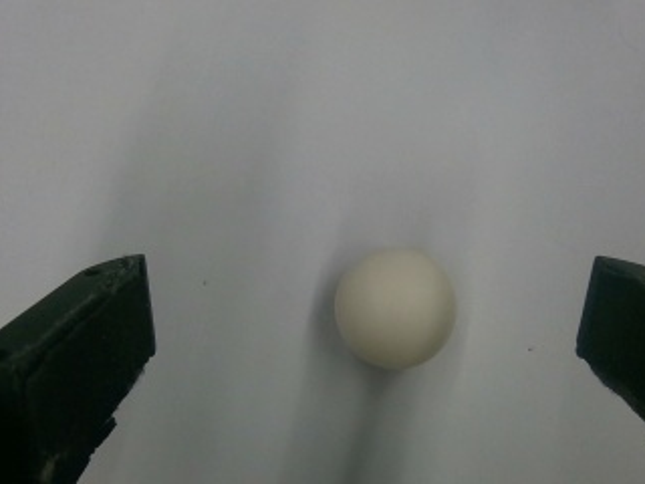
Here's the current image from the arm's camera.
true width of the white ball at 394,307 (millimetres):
40
